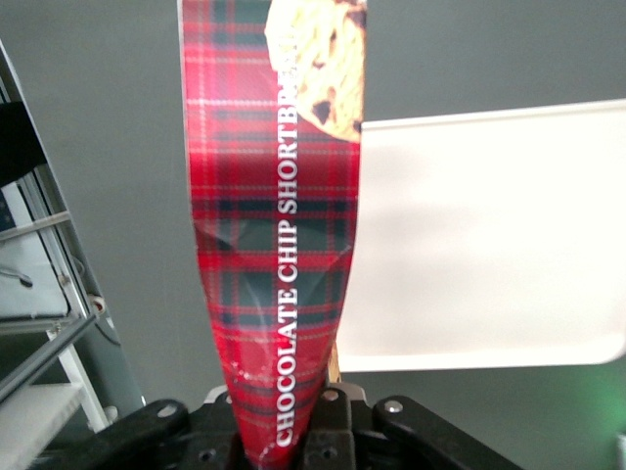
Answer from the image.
Question: Please compute the straight-line distance between the point at column 371, row 400 and the cream tray at pixel column 489, row 235.
(A) 46.0cm
(B) 81.8cm
(C) 25.8cm
Answer: C

Question: For the point at column 427, row 237 and the red cookie box at pixel column 274, row 196, how much farther from the camera is the first?
(A) 16.5cm
(B) 33.2cm
Answer: B

Question: How far into the scene is the cream tray at pixel column 489, row 235, counting from the camera?
(A) 68.6cm
(B) 39.8cm
Answer: B

Question: What distance is the point at column 490, row 120 from the camera at?
(A) 145.1cm
(B) 17.5cm
(C) 35.4cm
(D) 71.6cm
Answer: C

Question: depth from camera for the point at column 574, row 107
(A) 19.0cm
(B) 33.9cm
Answer: B

Question: So how far away from us is the point at column 608, row 26 in this picture?
(A) 66.8cm
(B) 31.9cm
Answer: B

